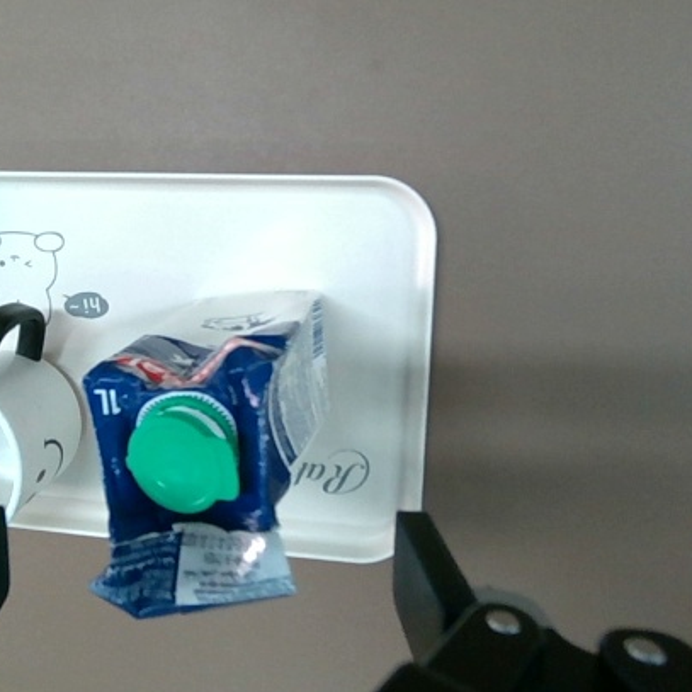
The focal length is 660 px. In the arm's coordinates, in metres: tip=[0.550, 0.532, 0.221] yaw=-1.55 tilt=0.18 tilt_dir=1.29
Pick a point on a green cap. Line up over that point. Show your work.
Green cap: pixel (184, 448)
Going straight down, the gripper lands at: (221, 502)
Offset right in the image ≈ -0.011 m
Offset up in the image ≈ 0.014 m
Image right, in the arm's axes = (cos(yaw), sin(yaw)) = (cos(-1.55), sin(-1.55)) = (0.021, -1.000)
Image up, in the arm's axes = (-sin(yaw), cos(yaw)) = (1.000, 0.021)
Move = offset right · image right + offset up · image up = -0.011 · (0.021, -1.000) + 0.014 · (1.000, 0.021) = (0.014, 0.011) m
Goal = tip + move = (0.550, 0.532) + (0.014, 0.011) = (0.564, 0.543) m
Distance to move = √(0.014² + 0.011²) = 0.018 m
Lined up before the move (within 0.02 m)? 0.018 < 0.02, so yes
